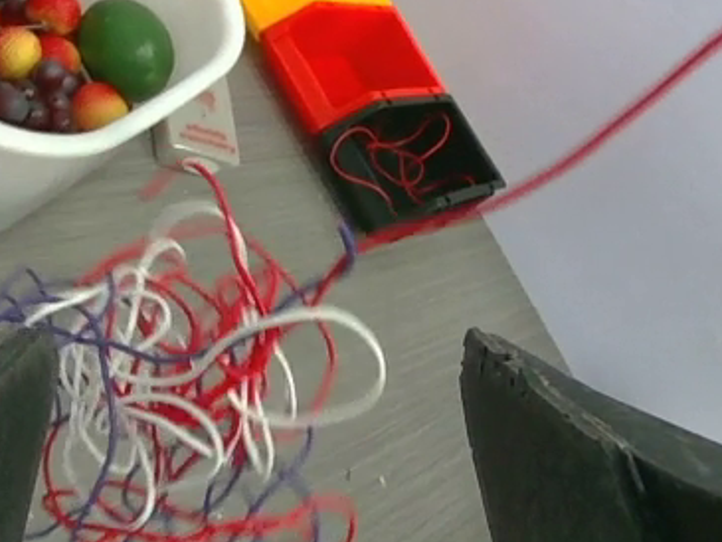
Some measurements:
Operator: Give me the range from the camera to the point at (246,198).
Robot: 67.1 centimeters
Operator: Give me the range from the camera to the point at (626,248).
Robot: 89.6 centimeters
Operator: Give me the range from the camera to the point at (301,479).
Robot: 56.9 centimeters
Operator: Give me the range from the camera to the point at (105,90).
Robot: 51.0 centimeters
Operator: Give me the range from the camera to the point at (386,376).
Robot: 68.5 centimeters
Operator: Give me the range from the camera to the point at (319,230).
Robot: 71.8 centimeters
